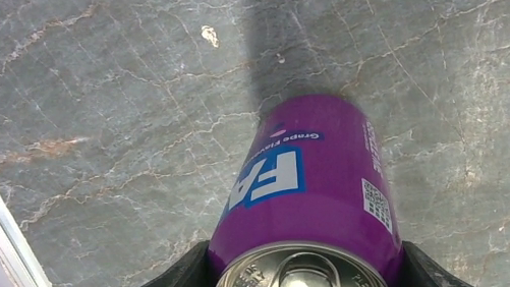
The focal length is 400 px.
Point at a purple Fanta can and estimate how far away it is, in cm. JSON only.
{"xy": [306, 253], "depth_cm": 11.1}
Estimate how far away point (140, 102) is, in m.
0.202
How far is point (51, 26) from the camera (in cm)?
18.4
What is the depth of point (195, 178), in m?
0.225
